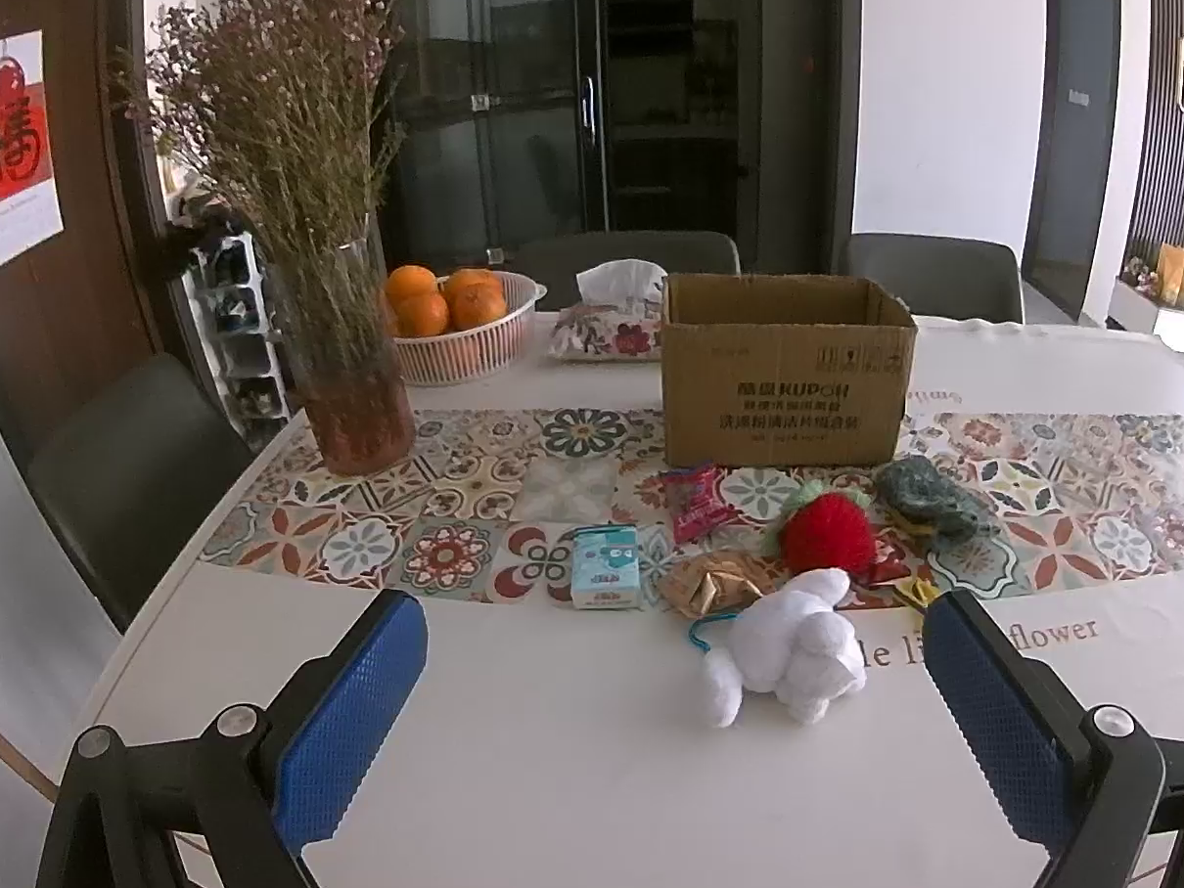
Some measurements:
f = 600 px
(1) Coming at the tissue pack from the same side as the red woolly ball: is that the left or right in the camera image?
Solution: Right
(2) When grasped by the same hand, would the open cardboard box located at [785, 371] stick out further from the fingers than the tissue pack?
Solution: Yes
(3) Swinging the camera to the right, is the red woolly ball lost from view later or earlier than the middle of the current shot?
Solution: Later
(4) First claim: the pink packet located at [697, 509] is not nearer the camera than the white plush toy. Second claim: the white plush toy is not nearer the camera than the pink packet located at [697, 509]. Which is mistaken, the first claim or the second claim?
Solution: The second claim
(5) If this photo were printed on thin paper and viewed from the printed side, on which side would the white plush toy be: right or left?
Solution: Right
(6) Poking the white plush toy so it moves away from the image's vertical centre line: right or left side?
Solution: Left
